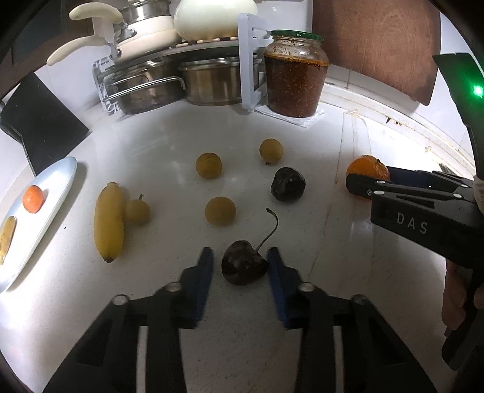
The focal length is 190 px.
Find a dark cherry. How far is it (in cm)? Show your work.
Location: (288, 186)
Endpoints: (283, 201), (294, 169)
Size in pixels = sqrt((294 - 283)^2 + (201 - 169)^2) = 34 px
True size: about 2.9 cm
Distance = focal length * true size / size in pixels = 190 * 2.9 / 34 = 16.2 cm
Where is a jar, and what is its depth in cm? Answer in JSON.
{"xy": [296, 60], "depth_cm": 19.1}
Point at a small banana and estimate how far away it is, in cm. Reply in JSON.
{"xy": [109, 205], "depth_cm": 13.8}
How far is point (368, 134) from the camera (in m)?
0.252
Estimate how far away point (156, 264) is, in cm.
12.7
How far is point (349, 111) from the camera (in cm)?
30.3
